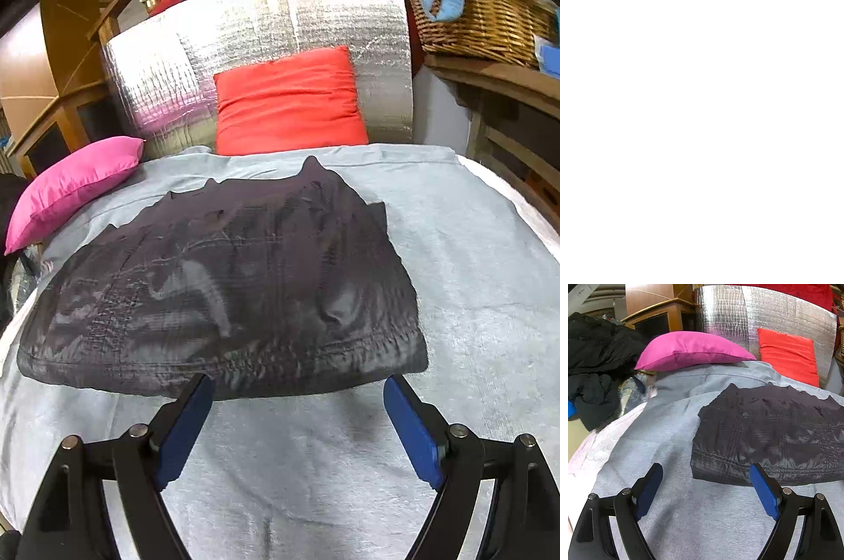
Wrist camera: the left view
Quick one: the spot at pixel 230,97 nearer the lens than the folded dark garment at pixel 222,288?
A) No
B) Yes
A
whats closer to the camera the spot at pixel 66,280 or the spot at pixel 418,390
A) the spot at pixel 66,280
B) the spot at pixel 418,390
B
In terms of depth, which comes first from the camera: the grey cover at pixel 484,323 or the red cushion at pixel 287,103?
A) the grey cover
B) the red cushion
A
Could you estimate how far the spot at pixel 130,263 is from the camera?
A) 30mm
B) 269mm
C) 129mm
D) 62mm
B
Roughly how far is the red cushion at pixel 287,103 from the folded dark garment at pixel 222,288 in the actual scene?
A) 880mm
B) 412mm
C) 602mm
C
